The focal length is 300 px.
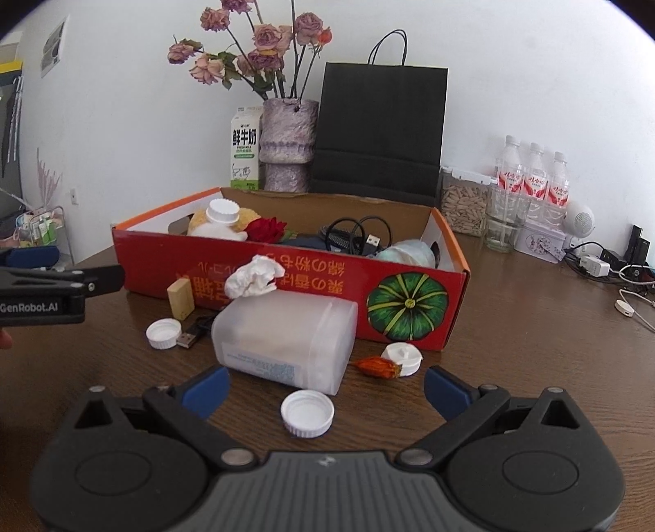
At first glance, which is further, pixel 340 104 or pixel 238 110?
pixel 238 110

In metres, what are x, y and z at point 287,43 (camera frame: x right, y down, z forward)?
(-0.078, -0.479, 0.429)

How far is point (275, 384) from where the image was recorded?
0.193 meters

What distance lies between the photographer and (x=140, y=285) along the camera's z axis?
0.271 meters

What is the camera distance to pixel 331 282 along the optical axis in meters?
0.219

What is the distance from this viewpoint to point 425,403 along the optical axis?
185 mm

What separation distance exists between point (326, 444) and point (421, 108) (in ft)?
1.848

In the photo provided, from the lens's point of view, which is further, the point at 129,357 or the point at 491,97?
the point at 491,97

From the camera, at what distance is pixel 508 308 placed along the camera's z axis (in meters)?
0.305

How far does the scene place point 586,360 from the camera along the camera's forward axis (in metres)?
0.221

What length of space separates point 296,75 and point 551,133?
0.571 meters

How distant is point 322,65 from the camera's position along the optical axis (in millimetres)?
566

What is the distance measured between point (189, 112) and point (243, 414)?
36.28 inches

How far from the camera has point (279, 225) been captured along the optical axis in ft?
1.110

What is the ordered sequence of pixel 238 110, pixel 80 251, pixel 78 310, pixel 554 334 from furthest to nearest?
pixel 80 251 → pixel 238 110 → pixel 554 334 → pixel 78 310

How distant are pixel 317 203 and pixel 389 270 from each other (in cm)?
25.1

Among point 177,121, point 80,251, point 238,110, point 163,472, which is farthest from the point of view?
point 80,251

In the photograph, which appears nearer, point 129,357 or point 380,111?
point 129,357

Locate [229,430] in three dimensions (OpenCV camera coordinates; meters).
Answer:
(-0.057, 0.078, 0.157)

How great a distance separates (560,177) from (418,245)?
518mm

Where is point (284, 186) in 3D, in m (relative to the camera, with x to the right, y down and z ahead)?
(-0.096, -0.241, 0.642)

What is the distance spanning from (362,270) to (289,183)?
1.646 feet

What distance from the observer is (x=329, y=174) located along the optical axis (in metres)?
0.590
